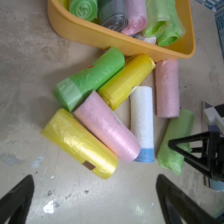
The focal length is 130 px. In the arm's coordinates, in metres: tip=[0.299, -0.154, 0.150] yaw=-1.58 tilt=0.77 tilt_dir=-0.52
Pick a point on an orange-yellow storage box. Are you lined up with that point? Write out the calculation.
Orange-yellow storage box: at (97, 36)
Going straight down, the gripper lands at: (62, 154)
Gap right in the picture ≈ 0.038 m
Gap up in the picture ≈ 0.181 m
Picture right, in the arm's axes = (cos(yaw), sin(yaw)) = (cos(-1.58), sin(-1.58)) = (-0.009, -1.000)
Picture up, in the arm's axes = (-sin(yaw), cos(yaw)) = (1.000, -0.009)
Move = gap right × picture right + gap up × picture up = 0.038 × (-0.009, -1.000) + 0.181 × (1.000, -0.009) = (0.181, -0.040) m
Goal = tip + move = (0.299, -0.154) + (0.181, -0.040) = (0.480, -0.194) m
Distance to move = √(0.181² + (-0.040)²) = 0.185 m
Lined up (within 0.02 m)? 0.185 ≥ 0.02, so no
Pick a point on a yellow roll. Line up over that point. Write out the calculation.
Yellow roll: at (79, 143)
Going straight down, the gripper lands at: (62, 154)
Gap right in the picture ≈ 0.016 m
Gap up in the picture ≈ 0.020 m
Picture right, in the arm's axes = (cos(yaw), sin(yaw)) = (cos(-1.58), sin(-1.58)) = (-0.009, -1.000)
Picture up, in the arm's axes = (-sin(yaw), cos(yaw)) = (1.000, -0.009)
Move = gap right × picture right + gap up × picture up = 0.016 × (-0.009, -1.000) + 0.020 × (1.000, -0.009) = (0.020, -0.016) m
Goal = tip + move = (0.299, -0.154) + (0.020, -0.016) = (0.319, -0.170) m
Distance to move = √(0.020² + (-0.016)²) = 0.026 m
Lined up before moving (within 0.02 m)? 0.026 ≥ 0.02, so no
